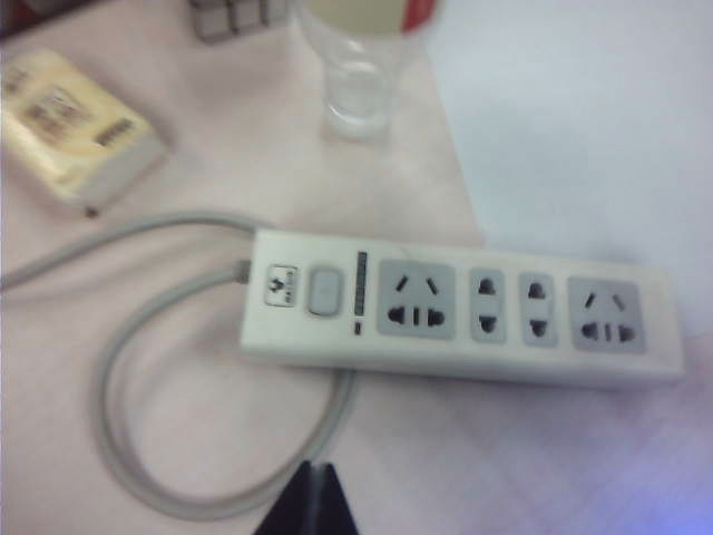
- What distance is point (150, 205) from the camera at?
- 267 mm.
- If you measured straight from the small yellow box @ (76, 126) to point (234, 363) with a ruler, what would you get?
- 137 mm.
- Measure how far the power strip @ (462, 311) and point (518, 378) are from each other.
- 43 mm.
